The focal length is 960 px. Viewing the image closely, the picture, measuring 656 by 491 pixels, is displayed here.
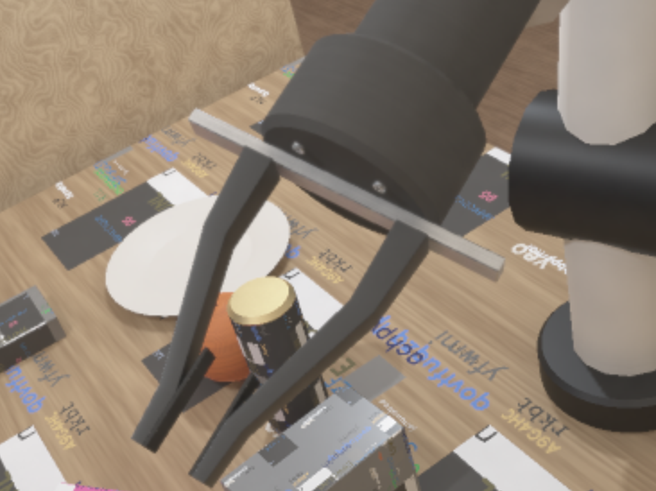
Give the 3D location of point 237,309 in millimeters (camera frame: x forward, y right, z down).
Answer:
(713, -67, 47)

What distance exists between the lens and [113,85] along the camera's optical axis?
4.023ft

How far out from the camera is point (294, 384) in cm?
33.1

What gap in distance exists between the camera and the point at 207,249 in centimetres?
35.2

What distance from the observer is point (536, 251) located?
897mm

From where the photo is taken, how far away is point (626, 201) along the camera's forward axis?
1.958 feet

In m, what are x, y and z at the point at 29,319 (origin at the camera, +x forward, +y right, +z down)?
(0.942, -0.292, 0.073)

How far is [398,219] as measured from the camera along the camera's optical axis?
0.350m

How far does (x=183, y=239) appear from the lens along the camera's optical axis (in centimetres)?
103.5

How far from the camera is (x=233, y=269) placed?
0.972 metres

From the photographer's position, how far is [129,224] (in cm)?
108.9
